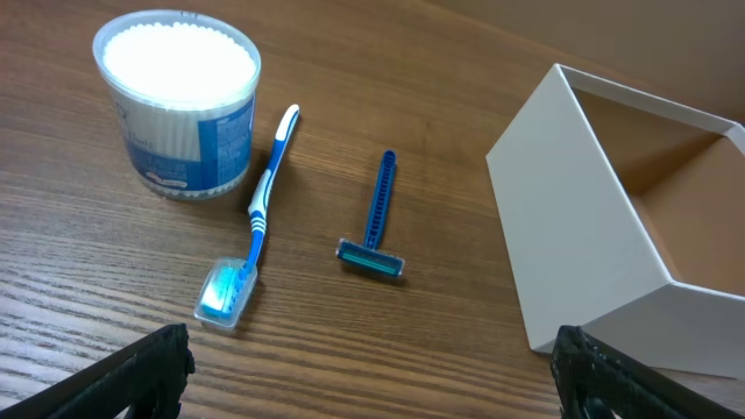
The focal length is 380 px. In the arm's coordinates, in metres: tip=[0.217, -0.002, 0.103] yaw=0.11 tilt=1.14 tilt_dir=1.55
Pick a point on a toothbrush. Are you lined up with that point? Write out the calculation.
Toothbrush: pixel (231, 277)
Where the gripper would land if lowered straight down: below the image
Error right in the image ≈ -0.048 m
Error up in the image ≈ 0.064 m
Image right, in the arm's axes = (cos(yaw), sin(yaw)) = (cos(0.11), sin(0.11)) = (0.994, 0.110)
Image up, in the arm's axes = (-sin(yaw), cos(yaw)) = (-0.110, 0.994)
Move = error right × image right + error up × image up = -0.048 × (0.994, 0.110) + 0.064 × (-0.110, 0.994) = (-0.055, 0.058) m
Target = tip + move = (0.217, -0.002) + (-0.055, 0.058) = (0.162, 0.056) m
Length of the move = √((-0.055)² + 0.058²) = 0.080 m
Lined up (within 0.02 m)? 0.080 ≥ 0.02, so no
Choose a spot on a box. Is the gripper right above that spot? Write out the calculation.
Box: pixel (614, 267)
Where the gripper would land if lowered straight down: below the image
Error right in the image ≈ 0.141 m
Error up in the image ≈ 0.065 m
Image right, in the arm's axes = (cos(yaw), sin(yaw)) = (cos(0.11), sin(0.11)) = (0.994, 0.110)
Image up, in the arm's axes = (-sin(yaw), cos(yaw)) = (-0.110, 0.994)
Move = error right × image right + error up × image up = 0.141 × (0.994, 0.110) + 0.065 × (-0.110, 0.994) = (0.133, 0.080) m
Target = tip + move = (0.217, -0.002) + (0.133, 0.080) = (0.350, 0.078) m
Length of the move = √(0.133² + 0.080²) = 0.155 m
Lined up (within 0.02 m)? 0.155 ≥ 0.02, so no
